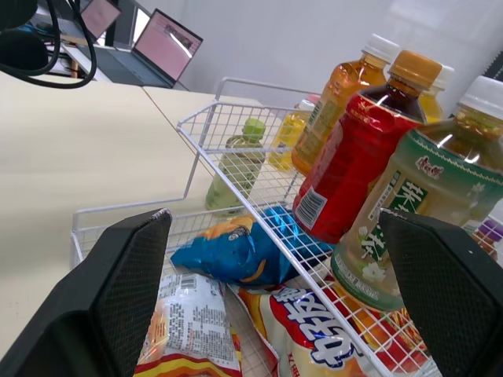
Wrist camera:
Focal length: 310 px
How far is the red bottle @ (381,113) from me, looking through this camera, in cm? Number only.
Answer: 20.1
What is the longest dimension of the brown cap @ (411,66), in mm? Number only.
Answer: 28
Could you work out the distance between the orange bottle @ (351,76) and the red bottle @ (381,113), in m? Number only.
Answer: 0.104
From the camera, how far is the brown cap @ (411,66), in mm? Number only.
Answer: 197
